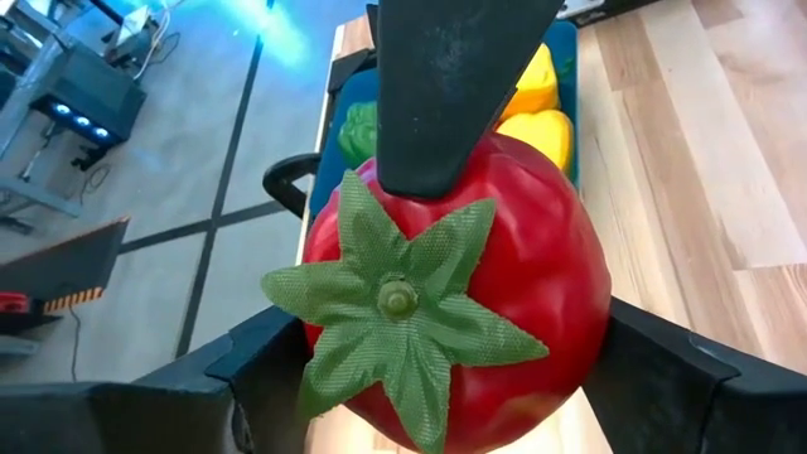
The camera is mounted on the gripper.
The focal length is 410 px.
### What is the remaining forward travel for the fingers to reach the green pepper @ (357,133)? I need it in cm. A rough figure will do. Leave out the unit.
32

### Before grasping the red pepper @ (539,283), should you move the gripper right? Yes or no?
Yes.

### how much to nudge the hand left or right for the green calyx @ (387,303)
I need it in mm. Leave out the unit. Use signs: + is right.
-13

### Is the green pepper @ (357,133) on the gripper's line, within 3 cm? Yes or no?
No.

